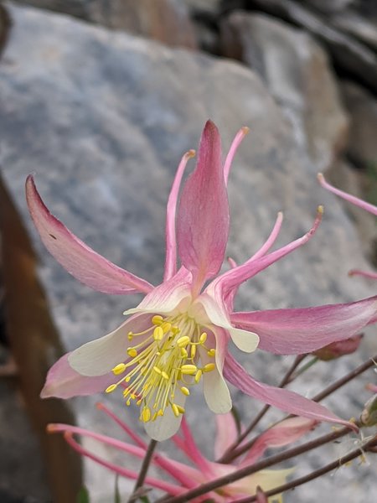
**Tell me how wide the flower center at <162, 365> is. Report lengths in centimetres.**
It's about 1.9 cm across.

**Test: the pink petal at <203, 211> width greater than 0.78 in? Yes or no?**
No

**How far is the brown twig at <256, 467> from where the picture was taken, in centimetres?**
Around 18.2 cm.

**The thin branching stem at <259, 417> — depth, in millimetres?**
I'd say 209 mm.

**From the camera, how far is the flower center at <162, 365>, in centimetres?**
18.5 cm from the camera.

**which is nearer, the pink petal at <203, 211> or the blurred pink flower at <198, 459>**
The pink petal sits closer.

